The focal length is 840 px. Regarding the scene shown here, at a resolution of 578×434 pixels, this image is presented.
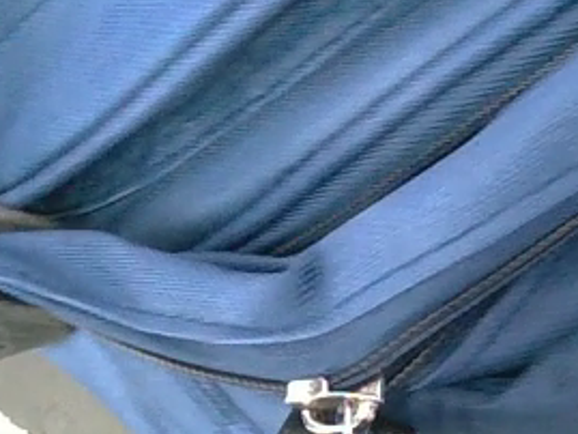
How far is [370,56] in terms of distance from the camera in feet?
0.47

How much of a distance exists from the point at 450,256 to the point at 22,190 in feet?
0.31

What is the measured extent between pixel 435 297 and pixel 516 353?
0.072ft

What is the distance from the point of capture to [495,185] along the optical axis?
0.11 m

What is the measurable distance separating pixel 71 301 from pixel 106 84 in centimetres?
4.1

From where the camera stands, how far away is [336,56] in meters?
0.14

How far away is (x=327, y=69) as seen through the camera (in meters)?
0.15

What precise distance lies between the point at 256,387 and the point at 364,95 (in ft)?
0.17

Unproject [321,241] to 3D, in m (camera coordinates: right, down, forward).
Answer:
(0.005, 0.004, 0.127)

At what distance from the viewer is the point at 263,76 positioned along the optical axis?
5.95 inches

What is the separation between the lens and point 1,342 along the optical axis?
0.566 feet

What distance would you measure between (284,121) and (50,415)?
0.23m

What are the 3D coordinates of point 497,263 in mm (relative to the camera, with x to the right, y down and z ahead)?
(29, 6, 116)

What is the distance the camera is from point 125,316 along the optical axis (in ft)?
0.46

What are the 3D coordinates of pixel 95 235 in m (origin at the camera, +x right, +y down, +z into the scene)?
(-0.034, 0.004, 0.153)

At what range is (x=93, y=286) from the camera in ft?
0.48

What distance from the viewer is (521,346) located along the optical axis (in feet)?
0.41

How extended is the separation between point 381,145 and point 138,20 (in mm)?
51
